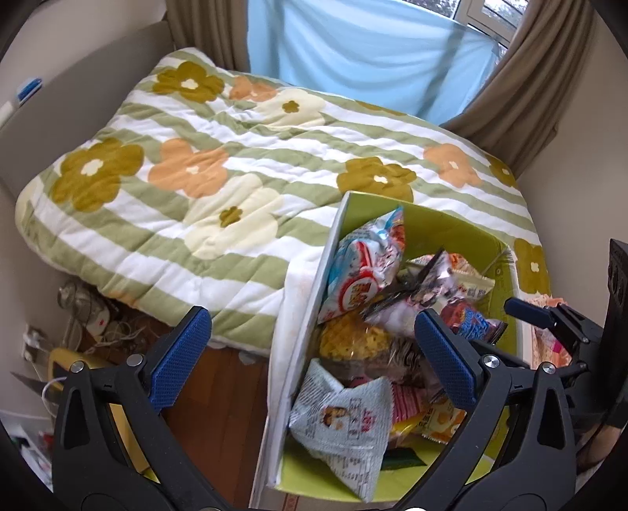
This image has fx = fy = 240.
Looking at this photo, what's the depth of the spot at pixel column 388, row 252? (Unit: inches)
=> 8.4
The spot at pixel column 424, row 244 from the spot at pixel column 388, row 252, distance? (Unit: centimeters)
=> 10.1
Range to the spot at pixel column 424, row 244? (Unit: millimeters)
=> 286
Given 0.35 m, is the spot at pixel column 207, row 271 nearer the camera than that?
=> nope
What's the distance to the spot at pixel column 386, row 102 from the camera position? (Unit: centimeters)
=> 103.3
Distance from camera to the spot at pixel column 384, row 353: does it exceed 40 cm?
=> nope
